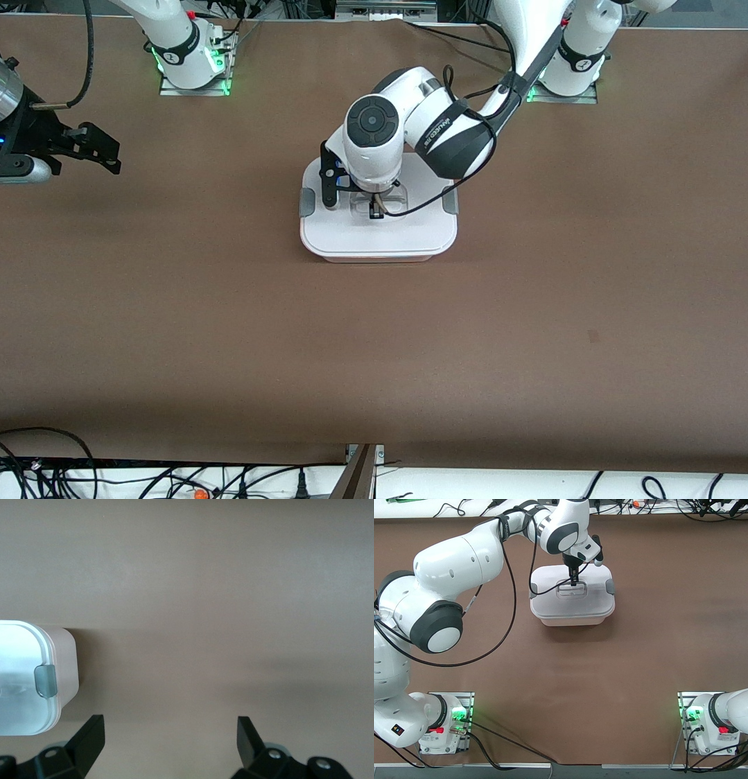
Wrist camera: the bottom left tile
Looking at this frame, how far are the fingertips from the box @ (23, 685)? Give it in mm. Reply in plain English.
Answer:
About 407 mm from the box @ (23, 685).
